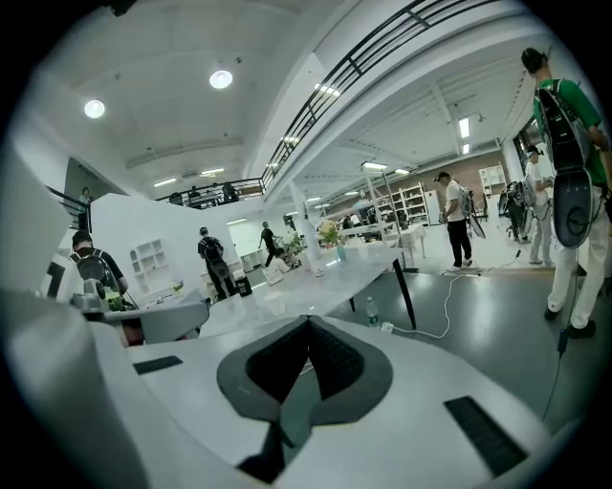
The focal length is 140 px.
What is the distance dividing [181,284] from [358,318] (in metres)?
1.911

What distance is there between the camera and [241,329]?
46.9 centimetres

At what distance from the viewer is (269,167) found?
475.5 cm

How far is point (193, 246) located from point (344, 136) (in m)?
3.995

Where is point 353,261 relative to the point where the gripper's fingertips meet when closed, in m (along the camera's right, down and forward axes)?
(0.290, 0.039, 0.806)

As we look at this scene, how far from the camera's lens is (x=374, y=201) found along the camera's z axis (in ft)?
6.578

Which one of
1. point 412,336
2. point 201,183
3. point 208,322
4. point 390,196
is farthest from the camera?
point 201,183

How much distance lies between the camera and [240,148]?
5.601m

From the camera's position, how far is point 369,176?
2.051m

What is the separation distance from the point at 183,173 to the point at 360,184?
7.006 metres

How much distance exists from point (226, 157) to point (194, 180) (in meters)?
1.751

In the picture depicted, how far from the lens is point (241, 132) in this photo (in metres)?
4.689

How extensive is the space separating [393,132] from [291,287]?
3.778 meters

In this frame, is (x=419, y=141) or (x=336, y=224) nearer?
(x=336, y=224)

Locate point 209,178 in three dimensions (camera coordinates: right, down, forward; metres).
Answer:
(-4.529, -3.138, 5.420)

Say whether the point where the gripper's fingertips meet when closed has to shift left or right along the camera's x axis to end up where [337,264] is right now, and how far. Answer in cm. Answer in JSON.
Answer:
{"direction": "right", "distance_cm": 18.9}

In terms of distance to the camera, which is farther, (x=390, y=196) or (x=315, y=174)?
(x=315, y=174)

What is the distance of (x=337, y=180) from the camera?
4.967m

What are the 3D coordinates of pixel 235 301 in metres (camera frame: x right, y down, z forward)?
(-0.434, 0.318, 0.763)

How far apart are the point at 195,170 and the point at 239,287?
7.100m

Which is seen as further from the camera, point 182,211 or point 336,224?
point 182,211

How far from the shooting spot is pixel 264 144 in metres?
4.718

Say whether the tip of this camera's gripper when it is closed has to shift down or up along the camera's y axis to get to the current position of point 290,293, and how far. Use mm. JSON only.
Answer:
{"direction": "down", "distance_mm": 178}

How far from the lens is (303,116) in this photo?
265.9 cm

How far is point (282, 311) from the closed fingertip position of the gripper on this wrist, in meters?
0.467

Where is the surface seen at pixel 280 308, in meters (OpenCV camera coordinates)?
(-0.110, 0.234, 0.516)

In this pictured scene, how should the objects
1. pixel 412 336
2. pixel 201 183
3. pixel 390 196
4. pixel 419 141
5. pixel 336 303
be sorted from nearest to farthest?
pixel 336 303 → pixel 412 336 → pixel 390 196 → pixel 419 141 → pixel 201 183
